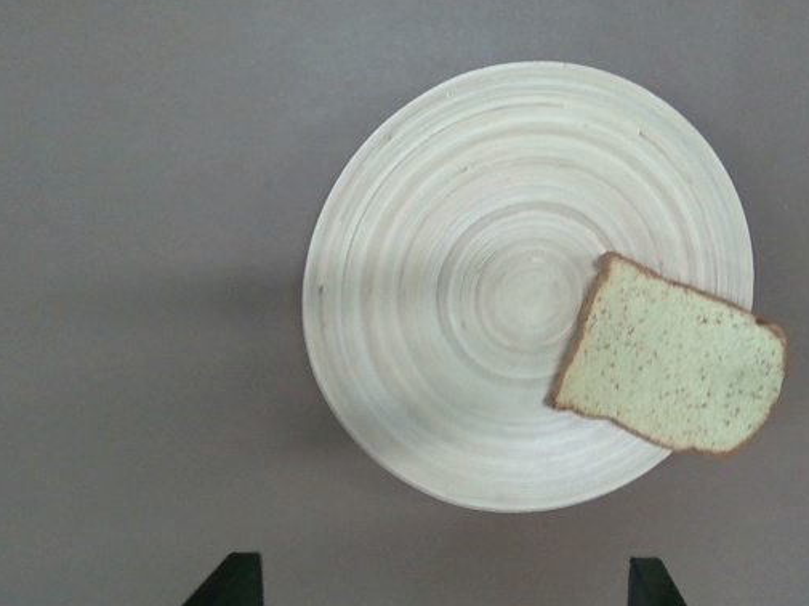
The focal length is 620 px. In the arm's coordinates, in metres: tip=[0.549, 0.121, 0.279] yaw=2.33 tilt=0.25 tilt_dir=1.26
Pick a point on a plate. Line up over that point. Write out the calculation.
Plate: pixel (470, 222)
Spot straight below the gripper: (423, 308)
Offset right in the picture: about 0.034 m
Offset up in the picture: about 0.056 m
Picture right, in the arm's axes = (cos(yaw), sin(yaw)) = (cos(2.33), sin(2.33)) = (-0.688, 0.725)
Picture up, in the arm's axes = (-sin(yaw), cos(yaw)) = (-0.725, -0.688)
Move = offset right * picture right + offset up * picture up = 0.034 * (-0.688, 0.725) + 0.056 * (-0.725, -0.688) = (-0.064, -0.014) m
Goal = tip + move = (0.549, 0.121) + (-0.064, -0.014) = (0.485, 0.107) m
Length of the move = sqrt((-0.064)^2 + (-0.014)^2) = 0.066 m
Already lined up (within 0.02 m)? 0.066 >= 0.02, so no
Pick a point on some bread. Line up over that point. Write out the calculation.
Bread: pixel (672, 363)
Spot straight below the gripper: (423, 308)
Offset right in the picture: about 0.164 m
Offset up in the picture: about -0.038 m
Picture right, in the arm's axes = (cos(yaw), sin(yaw)) = (cos(2.33), sin(2.33)) = (-0.688, 0.725)
Picture up, in the arm's axes = (-sin(yaw), cos(yaw)) = (-0.725, -0.688)
Move = offset right * picture right + offset up * picture up = 0.164 * (-0.688, 0.725) + (-0.038) * (-0.725, -0.688) = (-0.085, 0.145) m
Goal = tip + move = (0.549, 0.121) + (-0.085, 0.145) = (0.464, 0.266) m
Length of the move = sqrt((-0.085)^2 + 0.145^2) = 0.168 m
Already lined up (within 0.02 m)? 0.168 >= 0.02, so no
